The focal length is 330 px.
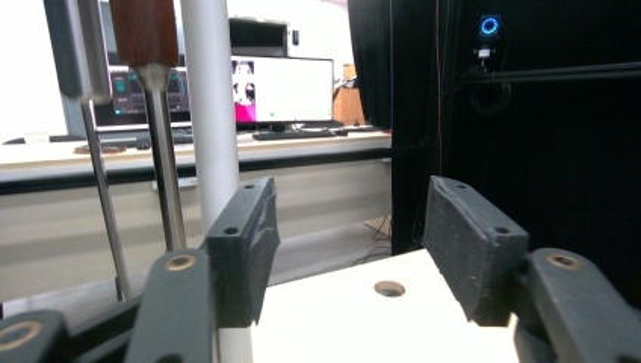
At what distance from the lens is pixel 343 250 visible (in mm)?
1944

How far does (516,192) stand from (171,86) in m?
1.544

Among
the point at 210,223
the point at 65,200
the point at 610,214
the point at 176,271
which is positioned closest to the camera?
the point at 176,271

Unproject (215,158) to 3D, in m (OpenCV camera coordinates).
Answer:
(-0.045, -0.010, 0.140)

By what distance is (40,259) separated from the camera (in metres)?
1.145

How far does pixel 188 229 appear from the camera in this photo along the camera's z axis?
1364mm

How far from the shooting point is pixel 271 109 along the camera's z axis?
1704 millimetres

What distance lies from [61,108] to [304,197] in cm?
314.3

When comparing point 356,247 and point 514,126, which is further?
point 356,247

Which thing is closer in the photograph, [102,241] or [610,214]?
[610,214]

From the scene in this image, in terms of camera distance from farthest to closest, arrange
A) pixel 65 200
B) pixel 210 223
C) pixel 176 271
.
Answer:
pixel 65 200
pixel 210 223
pixel 176 271

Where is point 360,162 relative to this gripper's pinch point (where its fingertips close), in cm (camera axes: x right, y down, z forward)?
(20.4, -10.4, 163.6)

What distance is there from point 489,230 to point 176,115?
5.479 feet

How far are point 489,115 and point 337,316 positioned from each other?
46.33 inches

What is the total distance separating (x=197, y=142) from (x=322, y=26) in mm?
4707

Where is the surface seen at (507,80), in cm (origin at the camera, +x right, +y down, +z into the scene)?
(66.6, -35.6, 115.8)

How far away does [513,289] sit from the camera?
7.1cm

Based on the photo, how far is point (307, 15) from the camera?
4266mm

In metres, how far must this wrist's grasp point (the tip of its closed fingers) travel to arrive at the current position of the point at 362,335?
0.348

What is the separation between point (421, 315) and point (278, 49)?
435.7cm

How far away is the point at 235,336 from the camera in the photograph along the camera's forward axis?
0.510ft

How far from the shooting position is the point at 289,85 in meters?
1.712

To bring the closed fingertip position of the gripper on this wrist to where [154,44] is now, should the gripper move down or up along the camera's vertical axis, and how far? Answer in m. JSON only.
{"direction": "up", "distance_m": 0.047}

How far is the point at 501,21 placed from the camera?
119.9 centimetres

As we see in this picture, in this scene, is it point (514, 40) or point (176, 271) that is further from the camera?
point (514, 40)

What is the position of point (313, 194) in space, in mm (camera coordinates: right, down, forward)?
(-33, 68, 1657)

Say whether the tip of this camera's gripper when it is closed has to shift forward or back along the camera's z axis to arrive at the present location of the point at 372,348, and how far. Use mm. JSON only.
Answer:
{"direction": "forward", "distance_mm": 270}
